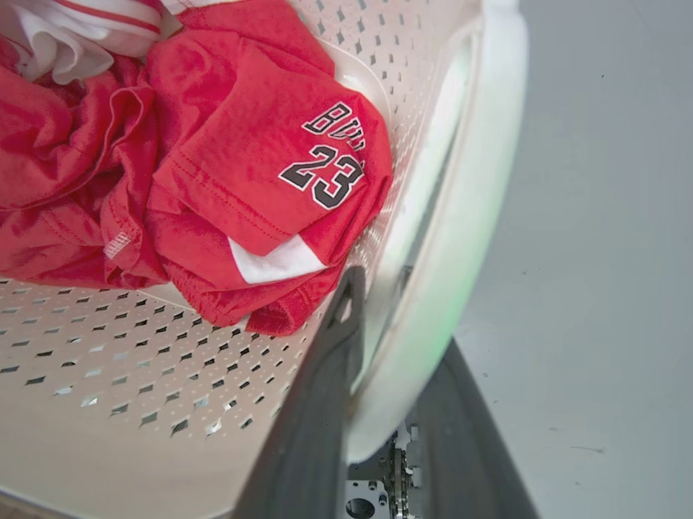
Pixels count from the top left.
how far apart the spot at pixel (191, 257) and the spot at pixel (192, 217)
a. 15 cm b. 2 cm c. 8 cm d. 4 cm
b
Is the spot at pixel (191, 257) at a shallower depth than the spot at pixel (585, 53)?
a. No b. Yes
b
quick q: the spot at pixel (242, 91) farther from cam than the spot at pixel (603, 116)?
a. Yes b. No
b
